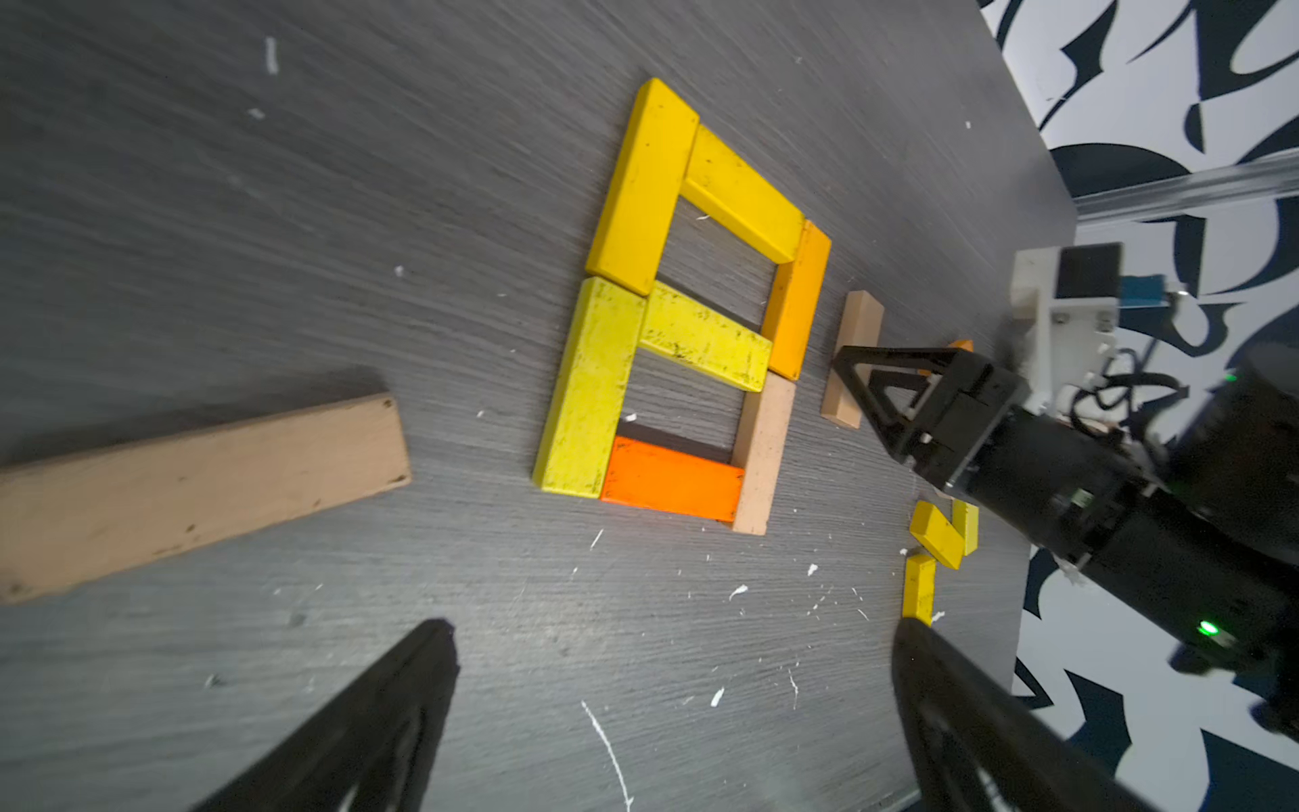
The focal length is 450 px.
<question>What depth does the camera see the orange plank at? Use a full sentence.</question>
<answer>Seen from the camera, the orange plank lies at a depth of 23cm.</answer>
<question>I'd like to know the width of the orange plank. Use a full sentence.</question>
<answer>Measured across, the orange plank comes to 3cm.</answer>
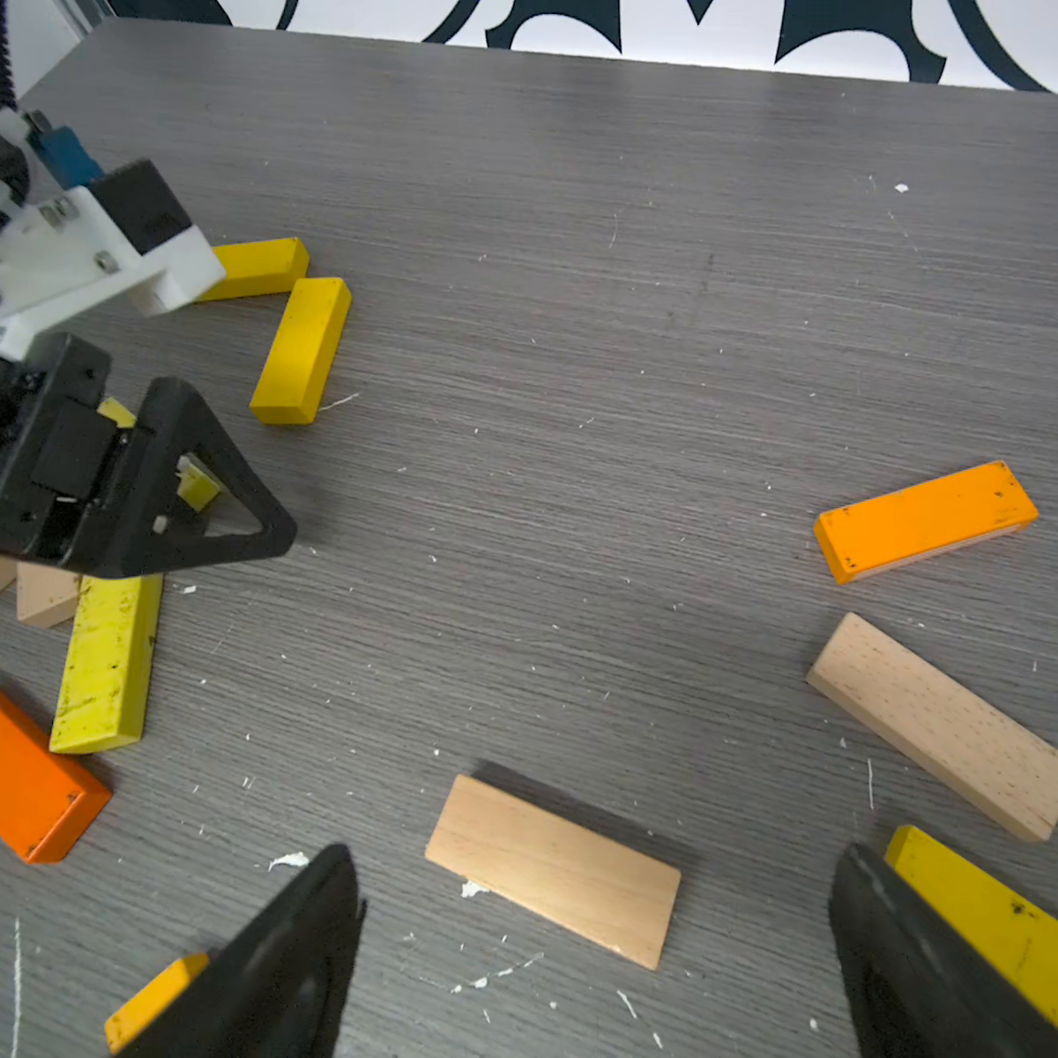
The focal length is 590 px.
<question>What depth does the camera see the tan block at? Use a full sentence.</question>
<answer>Seen from the camera, the tan block lies at a depth of 21cm.</answer>
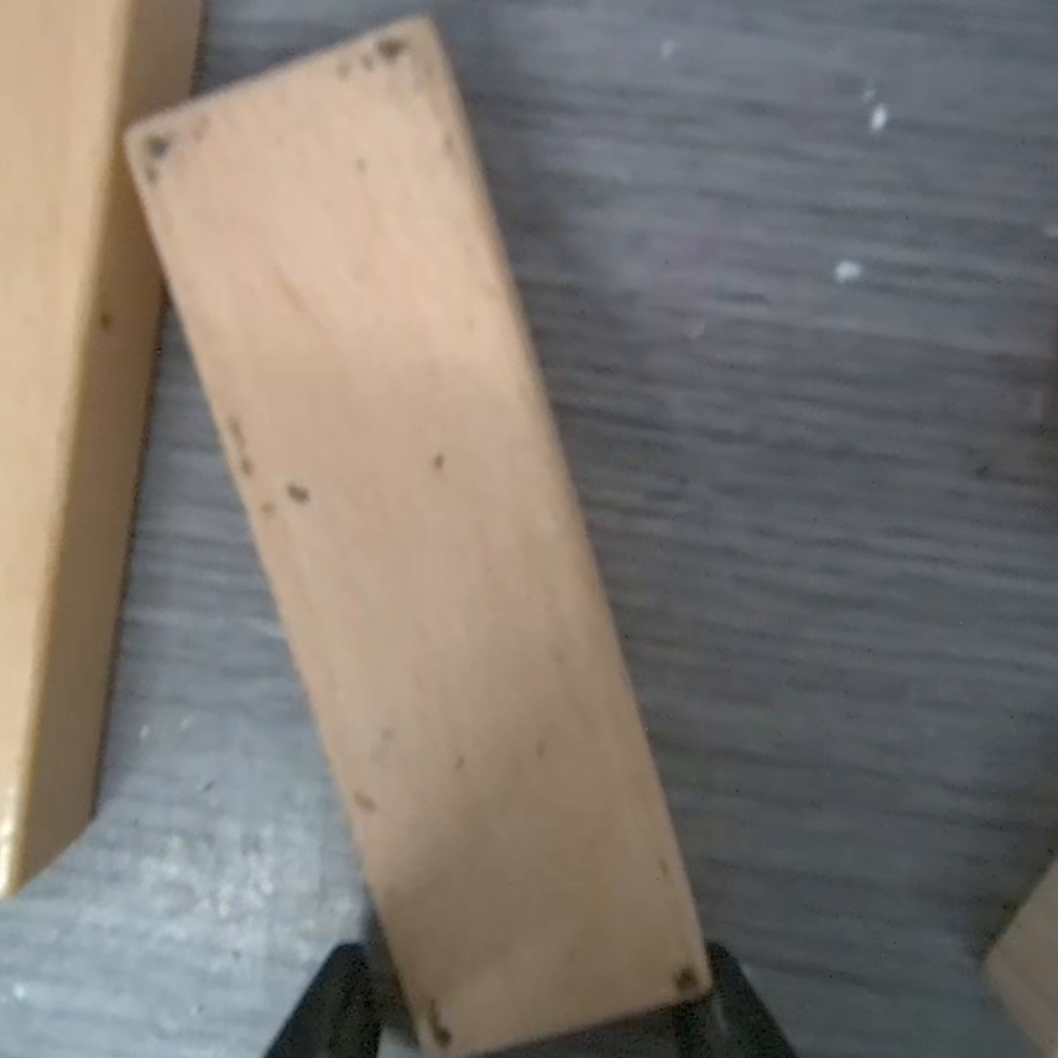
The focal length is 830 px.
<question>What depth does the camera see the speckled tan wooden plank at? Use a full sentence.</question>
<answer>Seen from the camera, the speckled tan wooden plank lies at a depth of 8cm.</answer>
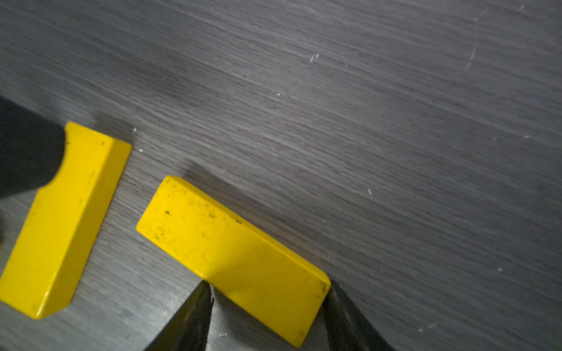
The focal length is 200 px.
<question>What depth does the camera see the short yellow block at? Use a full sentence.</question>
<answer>Seen from the camera, the short yellow block lies at a depth of 9cm.</answer>
